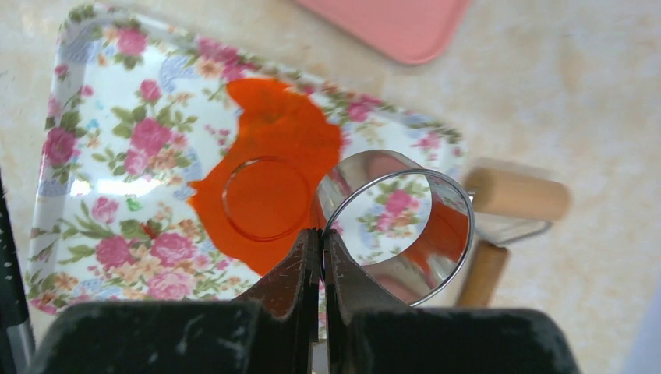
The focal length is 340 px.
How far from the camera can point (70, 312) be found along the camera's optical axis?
0.034m

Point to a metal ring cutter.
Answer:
(404, 269)

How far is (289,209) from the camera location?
0.273 metres

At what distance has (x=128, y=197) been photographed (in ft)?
0.785

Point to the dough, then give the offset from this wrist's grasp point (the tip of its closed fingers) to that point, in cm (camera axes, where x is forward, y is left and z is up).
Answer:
(312, 140), offset (11.3, 1.0, 5.8)

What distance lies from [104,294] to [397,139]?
262 mm

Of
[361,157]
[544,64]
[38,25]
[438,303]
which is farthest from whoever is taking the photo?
[438,303]

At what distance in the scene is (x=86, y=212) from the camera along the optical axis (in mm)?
235

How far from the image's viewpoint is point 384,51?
0.841ft

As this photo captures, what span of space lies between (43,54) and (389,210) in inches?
10.59

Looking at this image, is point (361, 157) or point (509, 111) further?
point (509, 111)

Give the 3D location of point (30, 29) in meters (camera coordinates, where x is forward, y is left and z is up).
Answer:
(0.200, 0.180, 0.096)

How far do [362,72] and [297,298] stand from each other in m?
0.221

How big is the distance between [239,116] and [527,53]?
0.838 ft

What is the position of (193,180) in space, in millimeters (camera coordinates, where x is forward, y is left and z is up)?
(248, 101, 7)

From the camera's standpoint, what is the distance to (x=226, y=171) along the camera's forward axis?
9.90 inches

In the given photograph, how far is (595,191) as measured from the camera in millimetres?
372

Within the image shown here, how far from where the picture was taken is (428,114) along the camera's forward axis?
287 mm

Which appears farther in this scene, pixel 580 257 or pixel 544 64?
pixel 580 257
